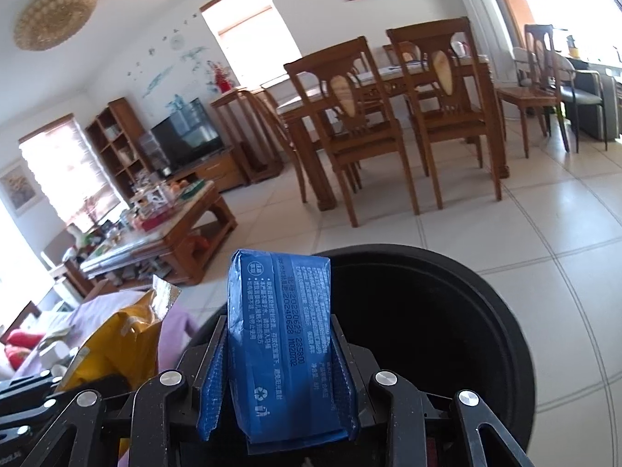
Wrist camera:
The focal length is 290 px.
| depth reading for the blue packet @ 278,340 | 0.100 m. |
| the blue packet @ 278,340 est. width | 0.039 m. |
